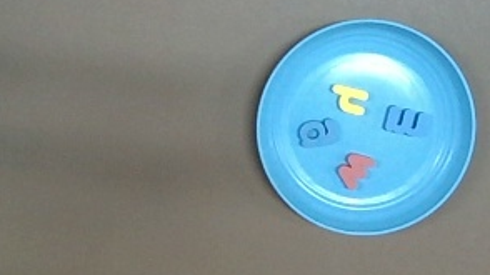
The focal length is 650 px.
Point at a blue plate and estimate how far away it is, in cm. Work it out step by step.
Location: (365, 122)
Endpoints: (257, 127), (475, 127)
Size in the image = 475 - 257 = 218 px
Real size ≈ 19.6 cm
Depth = focal length × real size / size in the image = 650 × 19.6 / 218 = 58.4 cm
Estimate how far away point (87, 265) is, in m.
0.62
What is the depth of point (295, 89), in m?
0.59
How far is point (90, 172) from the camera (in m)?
0.61
